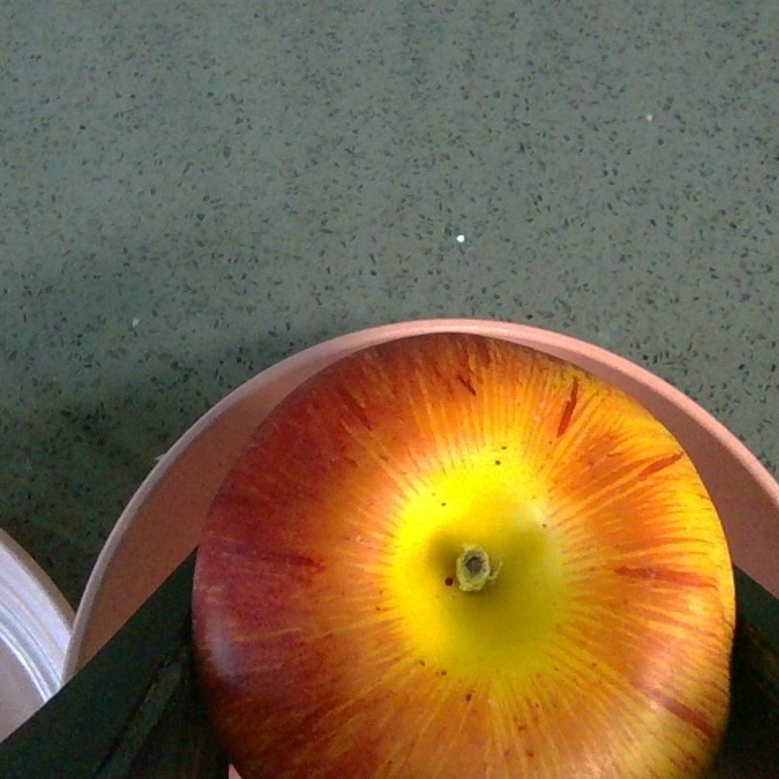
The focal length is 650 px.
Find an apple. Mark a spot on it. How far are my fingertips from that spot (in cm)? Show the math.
Where the fingertips would meet: pixel (434, 535), depth: about 10.2 cm
Apple: pixel (463, 575), depth: about 7.0 cm
Forward = object depth - fingertip depth = 7.0 - 10.2 = -3.2 cm
Right of the fingertips: about 0.0 cm
Down from the fingertips: about -0.2 cm
Straight-line distance = sqrt(forward^2 + right^2 + down^2) = sqrt((-3.2)^2 + 0.0^2 + (-0.2)^2) = 3.2 cm
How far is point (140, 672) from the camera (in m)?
0.07
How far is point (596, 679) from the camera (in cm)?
6.5
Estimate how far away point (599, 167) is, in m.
0.22
